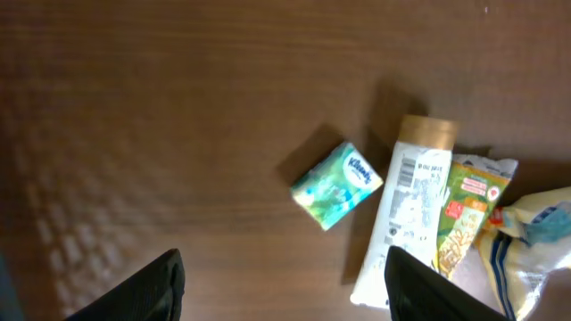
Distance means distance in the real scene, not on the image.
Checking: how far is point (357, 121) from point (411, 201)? They're about 3.6 inches apart.
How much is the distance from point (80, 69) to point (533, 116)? My estimate is 17.8 inches.
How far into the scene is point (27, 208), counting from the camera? Roughly 11.7 inches from the viewpoint.
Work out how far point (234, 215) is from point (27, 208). Estimated: 8.4 inches.
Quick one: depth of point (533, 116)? I'd estimate 11.7 inches.
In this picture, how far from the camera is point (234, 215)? Roughly 12.1 inches from the viewpoint.
